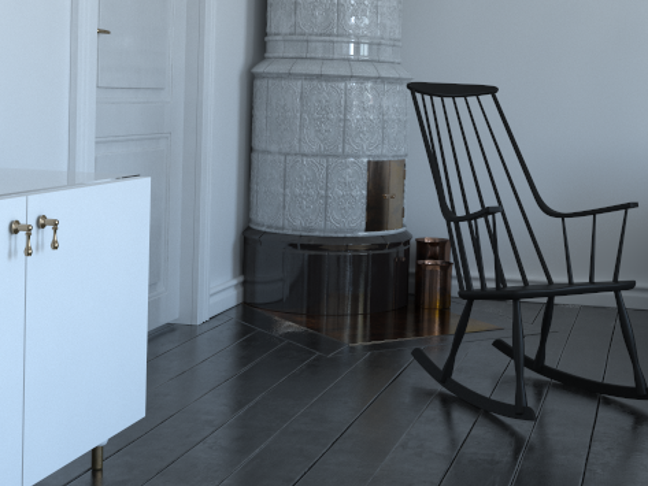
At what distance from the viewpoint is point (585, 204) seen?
5.52 meters

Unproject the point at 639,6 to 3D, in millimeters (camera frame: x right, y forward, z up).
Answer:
(1436, 5347, 1082)

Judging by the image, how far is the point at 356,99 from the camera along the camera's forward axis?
5.12m

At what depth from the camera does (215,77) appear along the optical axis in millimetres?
5016

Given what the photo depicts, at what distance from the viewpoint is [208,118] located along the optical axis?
4.91 meters

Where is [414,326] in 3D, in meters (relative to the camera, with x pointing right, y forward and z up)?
(0.37, 4.99, -0.34)

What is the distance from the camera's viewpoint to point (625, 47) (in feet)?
17.7

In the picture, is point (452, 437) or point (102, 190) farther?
point (452, 437)

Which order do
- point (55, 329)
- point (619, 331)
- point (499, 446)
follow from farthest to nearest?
point (619, 331) > point (499, 446) > point (55, 329)

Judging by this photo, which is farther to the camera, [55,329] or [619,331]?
[619,331]

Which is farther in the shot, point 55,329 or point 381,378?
point 381,378

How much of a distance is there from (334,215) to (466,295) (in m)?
1.46

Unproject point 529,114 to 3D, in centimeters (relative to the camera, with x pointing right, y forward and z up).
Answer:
(96, 554, 60)

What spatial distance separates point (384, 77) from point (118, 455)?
2.41 meters

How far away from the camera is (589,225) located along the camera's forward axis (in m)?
5.53

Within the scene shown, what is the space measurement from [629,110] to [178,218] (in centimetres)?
210

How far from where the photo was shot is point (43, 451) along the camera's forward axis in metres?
2.67

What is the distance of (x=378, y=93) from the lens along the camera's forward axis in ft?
16.9

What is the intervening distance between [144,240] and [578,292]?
1347mm

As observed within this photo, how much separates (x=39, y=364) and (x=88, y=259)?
29 cm

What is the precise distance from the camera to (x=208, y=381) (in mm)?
4037

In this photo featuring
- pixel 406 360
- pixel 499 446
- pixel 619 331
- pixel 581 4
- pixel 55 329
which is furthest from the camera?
pixel 581 4

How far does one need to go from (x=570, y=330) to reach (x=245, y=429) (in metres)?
1.95
